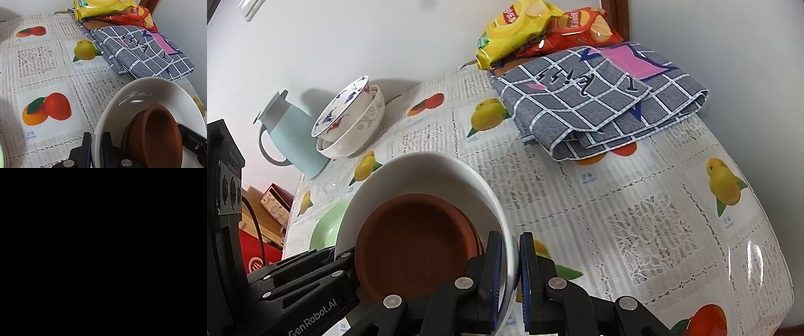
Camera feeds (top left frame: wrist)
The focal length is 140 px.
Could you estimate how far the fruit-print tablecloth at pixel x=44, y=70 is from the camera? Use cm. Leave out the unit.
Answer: 25.8
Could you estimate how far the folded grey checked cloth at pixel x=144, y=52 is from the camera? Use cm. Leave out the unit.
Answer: 34.3
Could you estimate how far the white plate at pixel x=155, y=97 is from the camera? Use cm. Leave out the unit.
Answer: 13.3
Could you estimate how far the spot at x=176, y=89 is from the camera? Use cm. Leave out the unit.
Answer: 12.6
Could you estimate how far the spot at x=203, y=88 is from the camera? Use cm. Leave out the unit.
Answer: 45.1
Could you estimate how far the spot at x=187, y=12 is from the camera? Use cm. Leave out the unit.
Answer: 42.7
